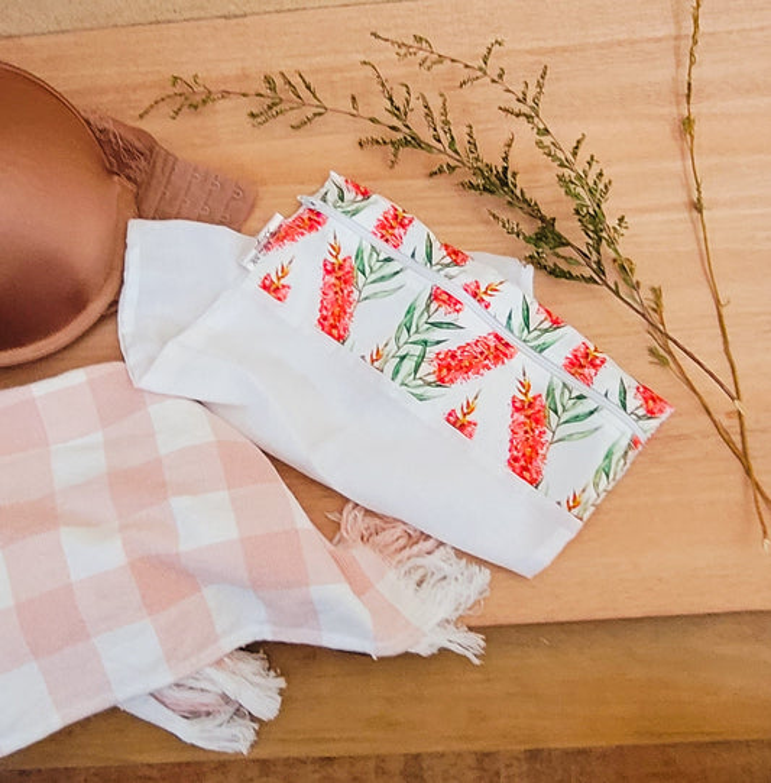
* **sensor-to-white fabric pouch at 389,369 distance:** 96.3 centimeters
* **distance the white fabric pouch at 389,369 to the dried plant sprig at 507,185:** 15.6 centimeters
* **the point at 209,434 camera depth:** 95.3 centimeters
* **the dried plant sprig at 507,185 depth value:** 97.2 centimeters
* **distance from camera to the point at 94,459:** 95.5 centimeters
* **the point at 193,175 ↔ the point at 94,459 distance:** 22.4 centimeters
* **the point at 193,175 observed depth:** 101.0 centimeters
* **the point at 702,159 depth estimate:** 99.7 centimeters
